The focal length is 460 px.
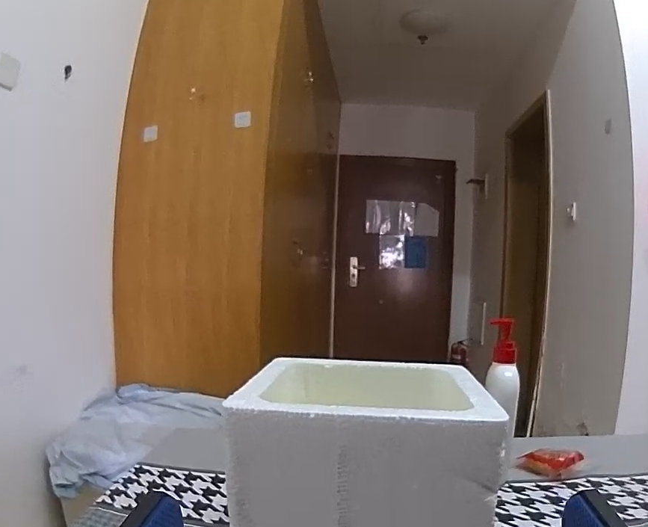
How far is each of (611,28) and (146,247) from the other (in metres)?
1.99

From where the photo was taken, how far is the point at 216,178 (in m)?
1.59

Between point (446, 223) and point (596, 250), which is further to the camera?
point (446, 223)

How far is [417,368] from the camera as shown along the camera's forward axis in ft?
1.33

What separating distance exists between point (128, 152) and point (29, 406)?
38.57 inches

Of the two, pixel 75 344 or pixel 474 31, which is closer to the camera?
pixel 75 344

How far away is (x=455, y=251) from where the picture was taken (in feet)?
13.12

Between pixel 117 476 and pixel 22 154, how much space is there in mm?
941

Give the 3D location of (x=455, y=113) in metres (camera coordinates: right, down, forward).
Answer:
(1.178, -1.450, 4.050)

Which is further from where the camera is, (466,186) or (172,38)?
(466,186)

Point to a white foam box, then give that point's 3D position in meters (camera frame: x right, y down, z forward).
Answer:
(365, 486), at (0.024, 0.134, 0.254)

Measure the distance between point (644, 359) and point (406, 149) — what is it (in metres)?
3.12

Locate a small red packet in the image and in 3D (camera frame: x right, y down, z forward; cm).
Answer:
(551, 461), at (28.9, 24.3, 49.1)

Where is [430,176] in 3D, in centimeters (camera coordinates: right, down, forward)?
(93.3, -80.4, 404.9)

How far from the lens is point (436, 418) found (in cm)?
25.2

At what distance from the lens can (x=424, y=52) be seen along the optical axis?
117.32 inches

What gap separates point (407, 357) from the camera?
400.5cm

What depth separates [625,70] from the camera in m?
1.34

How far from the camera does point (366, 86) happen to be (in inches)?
147.10
